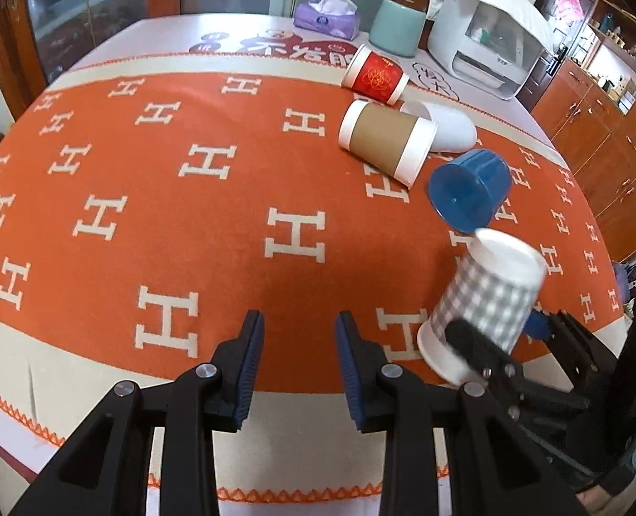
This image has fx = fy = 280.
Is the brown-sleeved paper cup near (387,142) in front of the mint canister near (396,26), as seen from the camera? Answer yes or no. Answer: Yes.
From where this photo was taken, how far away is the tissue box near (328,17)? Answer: 0.424 metres.
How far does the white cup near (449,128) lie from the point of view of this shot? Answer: 0.269 metres.
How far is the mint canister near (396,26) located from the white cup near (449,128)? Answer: 0.368 metres.
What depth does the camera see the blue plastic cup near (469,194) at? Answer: 0.230 metres.
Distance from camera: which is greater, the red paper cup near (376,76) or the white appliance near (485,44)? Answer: The white appliance.
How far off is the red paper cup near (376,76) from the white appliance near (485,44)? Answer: 0.404 metres.
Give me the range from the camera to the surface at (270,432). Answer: 0.151 metres.
